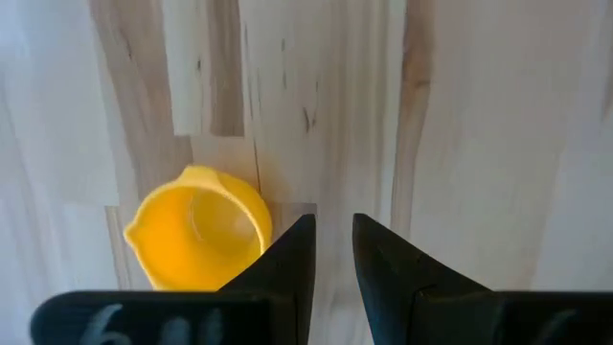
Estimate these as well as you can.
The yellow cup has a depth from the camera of 20.1 centimeters.
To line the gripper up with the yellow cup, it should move 8.2 centimeters to the left and 4.9 centimeters down.
